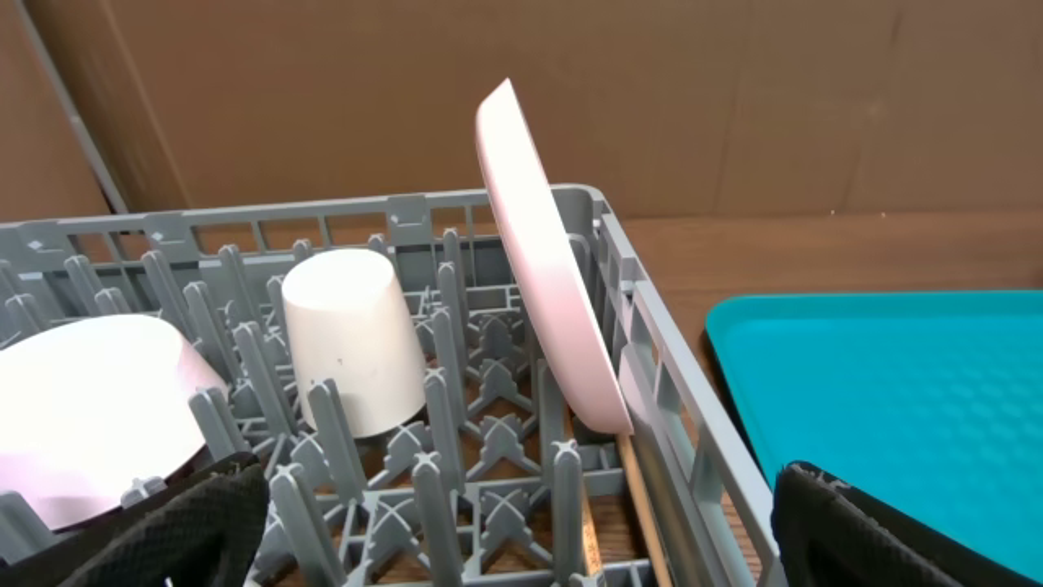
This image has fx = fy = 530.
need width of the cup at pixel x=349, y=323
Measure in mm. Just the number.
63

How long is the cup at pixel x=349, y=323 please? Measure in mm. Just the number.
101

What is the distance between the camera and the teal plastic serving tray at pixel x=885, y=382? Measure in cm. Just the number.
34.7

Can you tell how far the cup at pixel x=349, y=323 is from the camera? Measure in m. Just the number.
0.256

